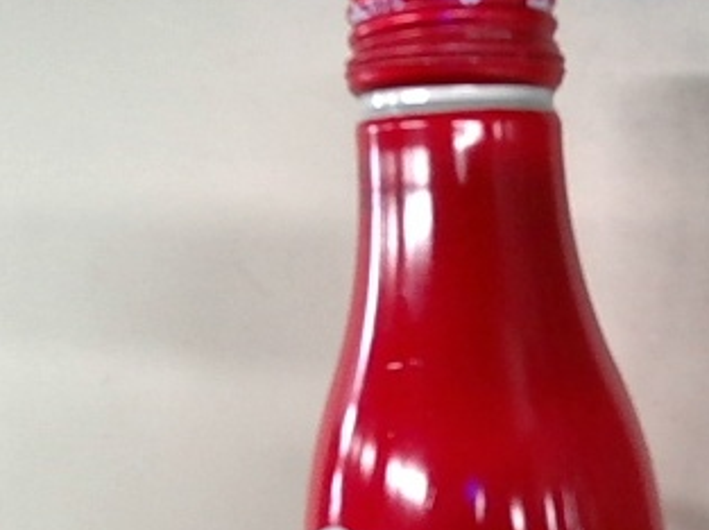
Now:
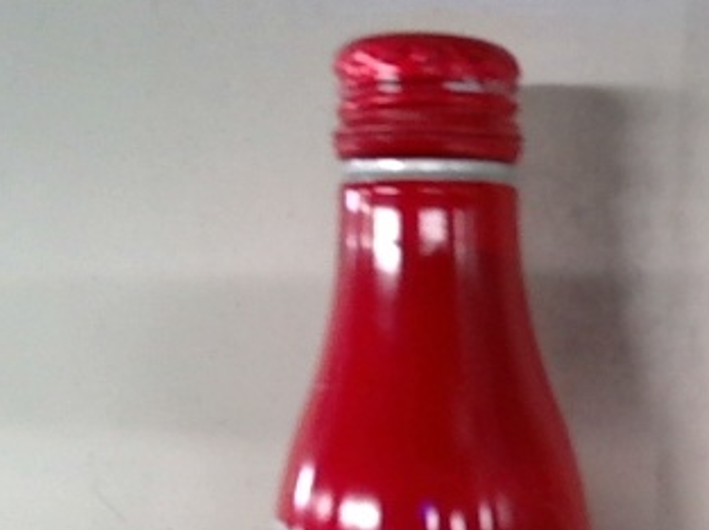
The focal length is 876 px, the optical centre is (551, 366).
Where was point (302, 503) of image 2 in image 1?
moved
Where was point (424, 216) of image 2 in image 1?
moved
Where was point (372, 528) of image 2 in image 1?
moved
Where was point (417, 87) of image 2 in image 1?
moved
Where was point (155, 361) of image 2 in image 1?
[308, 130]
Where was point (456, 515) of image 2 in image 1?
moved
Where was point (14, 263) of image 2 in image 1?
[169, 31]
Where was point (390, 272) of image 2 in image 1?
moved
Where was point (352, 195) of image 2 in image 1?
moved
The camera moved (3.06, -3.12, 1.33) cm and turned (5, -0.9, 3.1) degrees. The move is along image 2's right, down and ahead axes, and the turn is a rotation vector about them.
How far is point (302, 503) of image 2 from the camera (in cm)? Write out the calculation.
Match in image 1: it moved, so can't triangulate
Depth ≈ 12.9 cm
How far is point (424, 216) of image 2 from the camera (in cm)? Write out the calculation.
Match in image 1: it moved, so can't triangulate
Depth ≈ 12.6 cm
